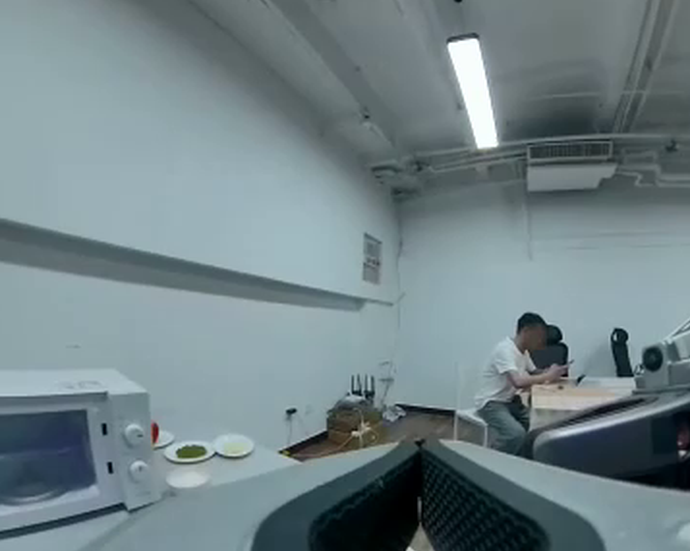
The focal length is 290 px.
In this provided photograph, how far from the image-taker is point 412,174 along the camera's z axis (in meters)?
3.58

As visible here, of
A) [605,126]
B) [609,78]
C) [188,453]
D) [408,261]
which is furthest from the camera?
[408,261]

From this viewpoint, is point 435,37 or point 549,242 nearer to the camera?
point 435,37

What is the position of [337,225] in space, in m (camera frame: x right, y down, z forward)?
(-0.084, -0.501, 2.962)

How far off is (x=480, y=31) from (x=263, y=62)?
1703 mm

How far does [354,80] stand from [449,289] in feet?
8.61

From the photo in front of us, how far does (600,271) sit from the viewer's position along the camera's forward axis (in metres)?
2.62

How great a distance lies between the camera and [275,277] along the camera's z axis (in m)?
2.25

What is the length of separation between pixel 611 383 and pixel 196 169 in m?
3.03

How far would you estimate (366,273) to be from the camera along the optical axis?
3368 mm

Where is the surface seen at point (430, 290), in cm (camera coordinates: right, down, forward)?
(112.0, 20.0, 377.2)

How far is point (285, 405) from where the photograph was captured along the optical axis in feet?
7.88

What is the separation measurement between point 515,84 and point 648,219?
2.38 metres

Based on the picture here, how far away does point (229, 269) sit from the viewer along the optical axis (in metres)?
1.93

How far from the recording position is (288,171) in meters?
2.42

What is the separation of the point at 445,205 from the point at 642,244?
8.704 feet

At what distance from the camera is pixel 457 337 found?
3466 millimetres

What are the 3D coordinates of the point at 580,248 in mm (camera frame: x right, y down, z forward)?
(2802, -391, 2791)

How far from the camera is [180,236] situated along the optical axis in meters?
1.66

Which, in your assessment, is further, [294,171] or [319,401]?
[319,401]

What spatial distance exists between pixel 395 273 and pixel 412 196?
1182 millimetres

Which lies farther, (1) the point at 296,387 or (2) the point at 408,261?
(2) the point at 408,261

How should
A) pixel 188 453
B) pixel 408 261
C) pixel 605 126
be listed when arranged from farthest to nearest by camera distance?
pixel 408 261 → pixel 605 126 → pixel 188 453
